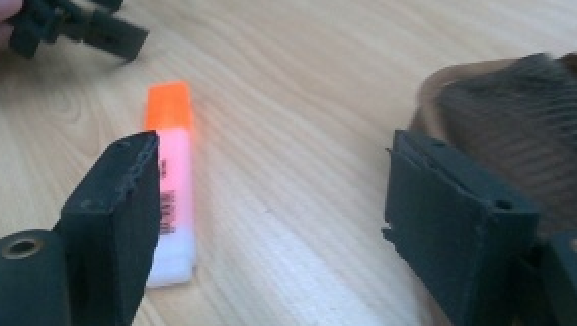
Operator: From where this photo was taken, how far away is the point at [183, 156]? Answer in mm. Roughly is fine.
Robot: 218 millimeters
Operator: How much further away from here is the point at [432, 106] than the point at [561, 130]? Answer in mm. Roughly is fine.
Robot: 26 millimeters
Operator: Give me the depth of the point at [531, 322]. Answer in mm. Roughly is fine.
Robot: 73 millimeters
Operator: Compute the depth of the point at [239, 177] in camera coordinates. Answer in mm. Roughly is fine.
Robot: 223 millimeters
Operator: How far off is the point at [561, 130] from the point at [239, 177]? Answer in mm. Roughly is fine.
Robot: 134 millimeters
